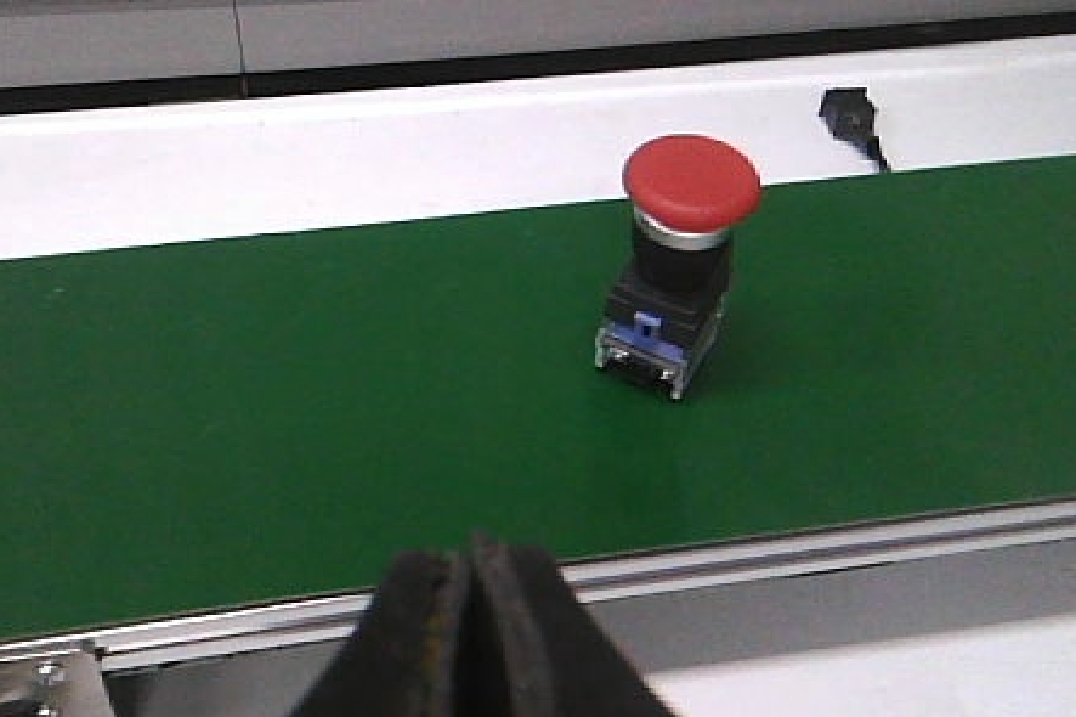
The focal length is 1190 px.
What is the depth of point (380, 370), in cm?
37.6
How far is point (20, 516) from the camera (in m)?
0.337
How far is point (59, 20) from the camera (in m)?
0.546
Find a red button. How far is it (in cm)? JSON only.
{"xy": [693, 183], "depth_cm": 31.2}
